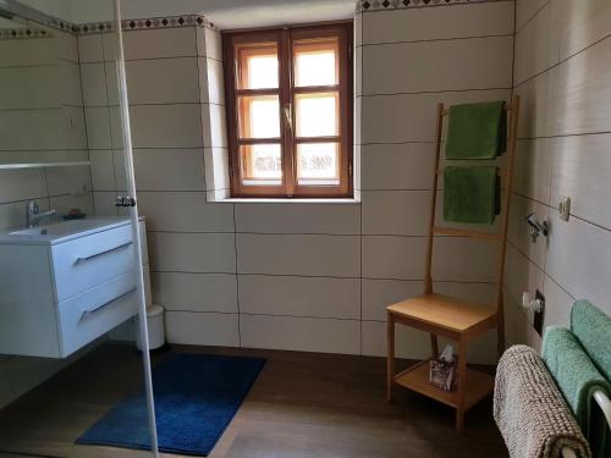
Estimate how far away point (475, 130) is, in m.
2.100
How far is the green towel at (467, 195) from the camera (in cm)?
216.6
